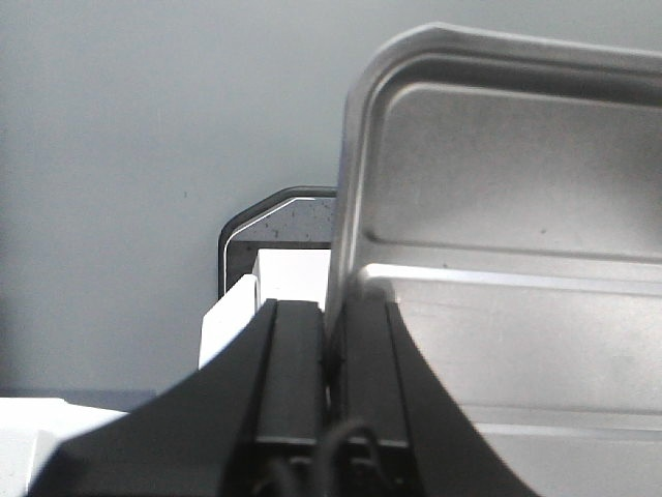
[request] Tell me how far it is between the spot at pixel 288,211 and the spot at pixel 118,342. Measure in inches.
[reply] Straight-line distance, the spot at pixel 288,211 to the spot at pixel 118,342: 17.3 inches.
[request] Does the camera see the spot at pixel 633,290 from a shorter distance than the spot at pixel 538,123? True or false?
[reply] False.
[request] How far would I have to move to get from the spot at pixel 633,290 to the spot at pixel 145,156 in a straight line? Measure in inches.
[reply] The estimated distance from the spot at pixel 145,156 to the spot at pixel 633,290 is 34.0 inches.
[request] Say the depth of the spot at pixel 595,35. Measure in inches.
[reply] The distance from the camera to the spot at pixel 595,35 is 47.1 inches.
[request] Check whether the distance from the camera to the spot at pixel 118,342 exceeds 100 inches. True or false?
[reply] False.
